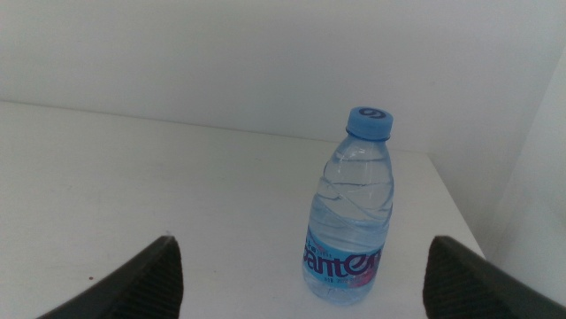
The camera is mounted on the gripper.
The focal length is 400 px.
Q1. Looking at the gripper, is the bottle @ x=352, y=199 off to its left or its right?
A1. right

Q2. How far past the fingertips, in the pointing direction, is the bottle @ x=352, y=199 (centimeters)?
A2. 17.2

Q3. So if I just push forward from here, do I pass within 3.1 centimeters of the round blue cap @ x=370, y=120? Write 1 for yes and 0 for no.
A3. 0

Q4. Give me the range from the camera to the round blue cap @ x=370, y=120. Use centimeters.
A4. 27.8

